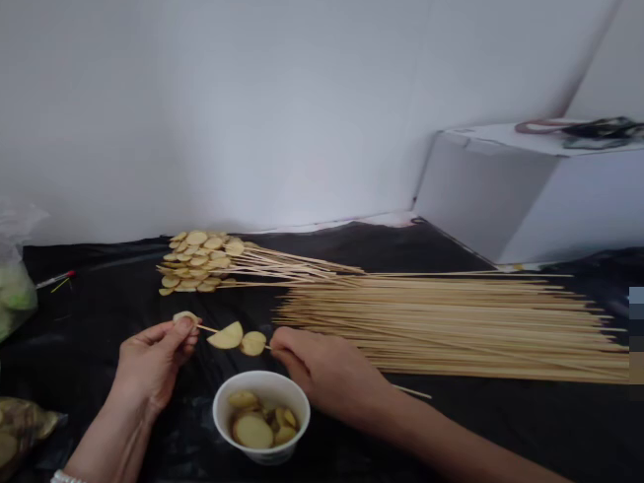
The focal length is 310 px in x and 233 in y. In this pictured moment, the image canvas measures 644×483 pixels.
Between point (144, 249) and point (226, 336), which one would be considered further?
point (144, 249)

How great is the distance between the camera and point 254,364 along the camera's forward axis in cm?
35.4

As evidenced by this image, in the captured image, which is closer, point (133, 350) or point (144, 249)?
point (133, 350)

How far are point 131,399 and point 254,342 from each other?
5.28 inches

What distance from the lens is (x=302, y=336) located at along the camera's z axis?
28.6cm

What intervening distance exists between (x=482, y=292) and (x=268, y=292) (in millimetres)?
274

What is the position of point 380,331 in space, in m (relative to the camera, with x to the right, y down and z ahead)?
(0.064, 0.143, 0.413)

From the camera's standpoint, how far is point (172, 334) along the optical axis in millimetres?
288

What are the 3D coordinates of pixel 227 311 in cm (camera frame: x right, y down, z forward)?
(-13.3, 13.6, 43.1)

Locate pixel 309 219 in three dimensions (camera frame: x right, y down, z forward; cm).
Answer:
(-3.1, -6.6, 72.3)

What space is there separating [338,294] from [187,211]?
0.37 meters

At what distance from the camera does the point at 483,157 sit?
1.866 feet

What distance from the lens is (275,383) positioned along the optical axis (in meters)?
0.27

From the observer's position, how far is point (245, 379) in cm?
25.7

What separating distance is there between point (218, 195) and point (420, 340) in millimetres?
470

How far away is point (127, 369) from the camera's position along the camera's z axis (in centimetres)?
24.4

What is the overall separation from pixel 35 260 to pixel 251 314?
1.581 ft

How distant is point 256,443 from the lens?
243 mm

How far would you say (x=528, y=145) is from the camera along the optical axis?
52.2cm

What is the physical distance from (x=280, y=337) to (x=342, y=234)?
41.4 centimetres
